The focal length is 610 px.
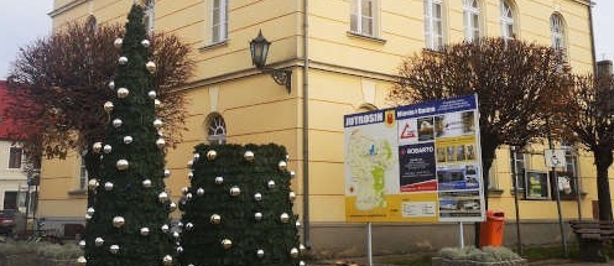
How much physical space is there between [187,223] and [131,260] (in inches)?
57.6

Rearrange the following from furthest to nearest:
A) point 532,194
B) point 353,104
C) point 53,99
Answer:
point 532,194 → point 353,104 → point 53,99

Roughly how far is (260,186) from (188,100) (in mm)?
8090

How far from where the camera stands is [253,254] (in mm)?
8435

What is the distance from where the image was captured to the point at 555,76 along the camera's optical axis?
12.1m

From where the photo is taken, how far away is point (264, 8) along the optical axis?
14.6 meters

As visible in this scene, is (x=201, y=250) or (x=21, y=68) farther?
(x=21, y=68)

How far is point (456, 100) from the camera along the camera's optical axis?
9.79 metres

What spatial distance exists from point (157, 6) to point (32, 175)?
44.2 ft

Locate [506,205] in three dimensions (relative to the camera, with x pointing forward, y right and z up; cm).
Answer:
(1738, 560, -205)

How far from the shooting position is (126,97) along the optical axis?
25.9 feet

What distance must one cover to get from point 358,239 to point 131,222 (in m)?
7.13

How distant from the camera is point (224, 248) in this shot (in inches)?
329

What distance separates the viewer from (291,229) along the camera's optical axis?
8.92m

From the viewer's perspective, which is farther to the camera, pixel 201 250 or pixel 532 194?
pixel 532 194

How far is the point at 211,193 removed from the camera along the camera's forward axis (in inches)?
340

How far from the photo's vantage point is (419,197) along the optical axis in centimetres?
1011

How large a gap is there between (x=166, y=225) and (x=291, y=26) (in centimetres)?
718

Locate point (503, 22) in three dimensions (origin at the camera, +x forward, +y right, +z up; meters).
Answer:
(19.10, 6.04, 3.40)

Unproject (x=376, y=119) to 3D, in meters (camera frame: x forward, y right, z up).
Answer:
(10.86, 1.23, 0.24)

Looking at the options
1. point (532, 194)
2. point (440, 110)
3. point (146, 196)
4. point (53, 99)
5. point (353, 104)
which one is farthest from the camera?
point (532, 194)

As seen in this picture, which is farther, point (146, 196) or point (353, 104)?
point (353, 104)

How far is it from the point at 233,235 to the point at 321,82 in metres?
6.09
